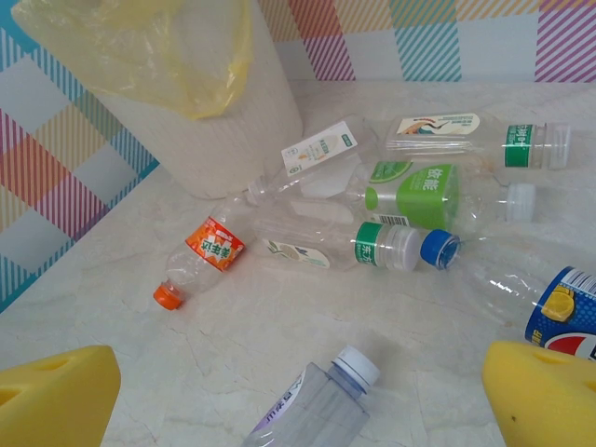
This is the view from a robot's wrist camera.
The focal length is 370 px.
If a scanner bar swept this photo starting at its right side, which would it pass over later, the orange cap at <164, 297> or the blue-labelled bottle at <524, 281>?
Answer:
the orange cap
If a detector's box slid from the white cap at <350, 360> onto the blue-labelled bottle at <524, 281> by mistake, did it slide right or left?
Answer:
right
With the camera held level facing south, which way from centre lies the orange cap at <164, 297>, west or east?
Answer:
east
